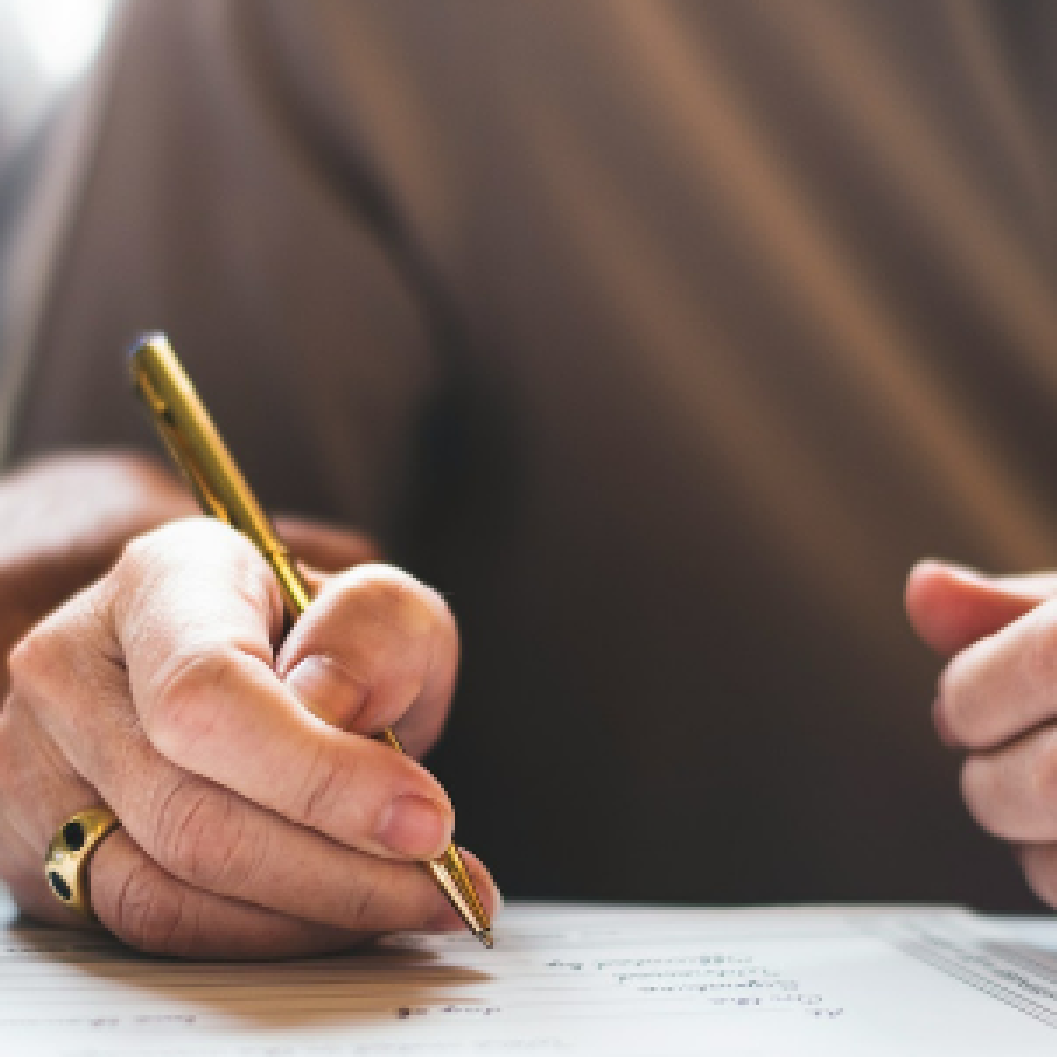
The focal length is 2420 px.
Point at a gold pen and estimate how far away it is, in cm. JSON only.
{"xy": [264, 537], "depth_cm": 44.6}
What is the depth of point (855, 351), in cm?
61.6
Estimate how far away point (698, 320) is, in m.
0.62
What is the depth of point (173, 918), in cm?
40.5
